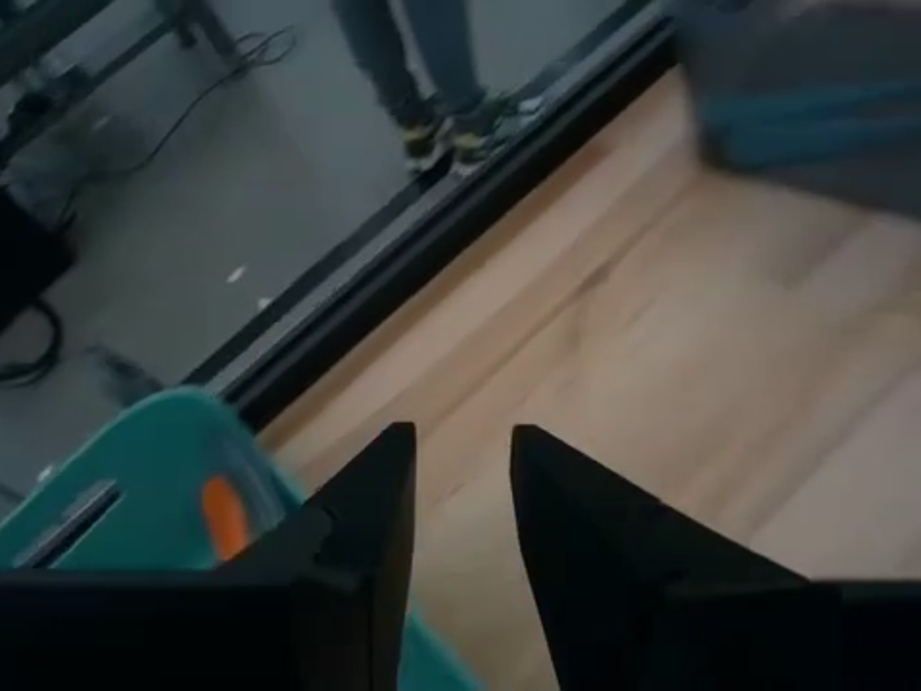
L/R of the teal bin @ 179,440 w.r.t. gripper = Left.
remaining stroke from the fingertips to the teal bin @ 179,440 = 4.4 in.
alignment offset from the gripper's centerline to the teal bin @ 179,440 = Left by 3.9 in and down by 2.2 in.
